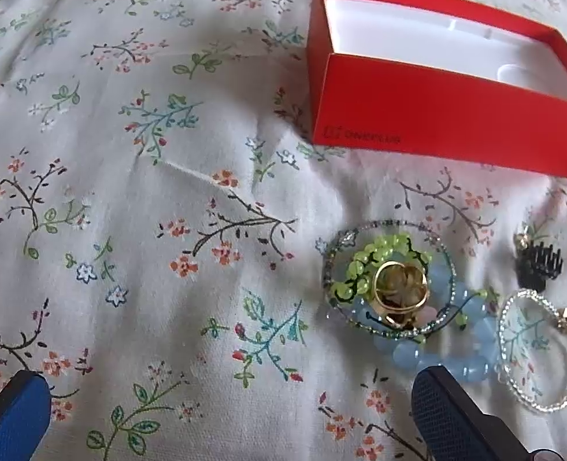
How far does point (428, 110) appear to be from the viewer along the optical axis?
193 mm

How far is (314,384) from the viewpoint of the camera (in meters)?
0.15

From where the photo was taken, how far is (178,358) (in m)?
0.15

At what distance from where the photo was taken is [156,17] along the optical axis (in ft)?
0.87

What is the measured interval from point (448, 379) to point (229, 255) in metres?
0.10

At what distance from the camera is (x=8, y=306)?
0.15m

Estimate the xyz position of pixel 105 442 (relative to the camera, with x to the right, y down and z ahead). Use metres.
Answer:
(-0.062, 0.077, 0.128)

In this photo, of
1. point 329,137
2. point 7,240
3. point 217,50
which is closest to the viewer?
point 7,240

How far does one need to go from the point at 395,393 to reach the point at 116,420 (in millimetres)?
107

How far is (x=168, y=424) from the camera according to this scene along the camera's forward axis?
13.6 cm

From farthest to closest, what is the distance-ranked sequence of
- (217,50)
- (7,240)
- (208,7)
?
(208,7), (217,50), (7,240)

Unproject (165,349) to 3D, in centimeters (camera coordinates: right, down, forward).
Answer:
(-4.5, 4.6, 15.2)

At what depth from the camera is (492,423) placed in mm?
80

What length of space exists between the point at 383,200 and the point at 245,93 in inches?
3.70

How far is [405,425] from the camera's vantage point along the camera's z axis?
14.7 cm

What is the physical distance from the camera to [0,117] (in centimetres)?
21.7

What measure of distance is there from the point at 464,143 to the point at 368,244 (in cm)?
8.3

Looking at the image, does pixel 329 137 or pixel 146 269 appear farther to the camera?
pixel 329 137

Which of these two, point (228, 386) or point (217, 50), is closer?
point (228, 386)

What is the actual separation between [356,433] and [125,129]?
0.598ft

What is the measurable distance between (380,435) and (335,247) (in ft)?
0.27

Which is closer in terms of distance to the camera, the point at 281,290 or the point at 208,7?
the point at 281,290

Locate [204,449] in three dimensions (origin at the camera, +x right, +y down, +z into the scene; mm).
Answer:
(-26, 77, 133)
